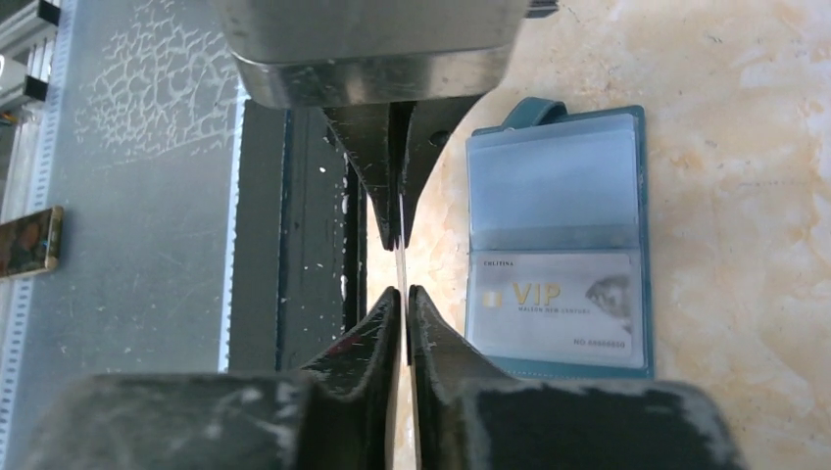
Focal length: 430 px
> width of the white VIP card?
6.0 centimeters
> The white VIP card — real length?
9.4 centimeters
